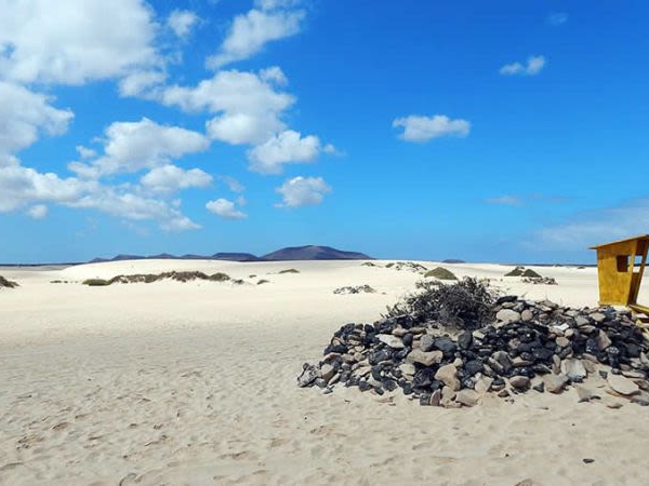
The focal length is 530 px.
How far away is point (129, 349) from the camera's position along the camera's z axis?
42.4 ft

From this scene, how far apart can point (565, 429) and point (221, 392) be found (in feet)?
16.8

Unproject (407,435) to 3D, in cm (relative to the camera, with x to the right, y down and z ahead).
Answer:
(101, 237, 654)

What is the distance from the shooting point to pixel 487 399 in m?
7.72

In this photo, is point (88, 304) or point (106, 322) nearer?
point (106, 322)

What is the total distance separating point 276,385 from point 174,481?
3928 mm

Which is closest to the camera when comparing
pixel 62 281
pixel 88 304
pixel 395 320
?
pixel 395 320

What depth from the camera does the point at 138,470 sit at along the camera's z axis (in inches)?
220

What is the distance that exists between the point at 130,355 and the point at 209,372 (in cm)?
289

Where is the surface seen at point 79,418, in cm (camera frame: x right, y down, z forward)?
(-347, 249, 735)

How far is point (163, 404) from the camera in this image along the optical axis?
318 inches

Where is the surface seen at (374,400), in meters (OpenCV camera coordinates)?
(0.76, 2.39, 8.08)

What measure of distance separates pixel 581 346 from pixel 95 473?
25.3 ft

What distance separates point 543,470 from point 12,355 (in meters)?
11.5

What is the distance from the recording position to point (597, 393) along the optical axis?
7956 millimetres

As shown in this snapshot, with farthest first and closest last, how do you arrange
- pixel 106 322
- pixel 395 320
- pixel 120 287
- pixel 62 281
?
1. pixel 62 281
2. pixel 120 287
3. pixel 106 322
4. pixel 395 320

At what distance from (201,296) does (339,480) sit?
22.5m

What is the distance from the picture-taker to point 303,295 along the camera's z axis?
26.6m

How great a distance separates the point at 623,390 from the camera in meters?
7.83

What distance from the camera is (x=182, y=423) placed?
7.15m

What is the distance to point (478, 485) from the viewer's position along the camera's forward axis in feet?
17.1

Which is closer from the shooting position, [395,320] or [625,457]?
[625,457]
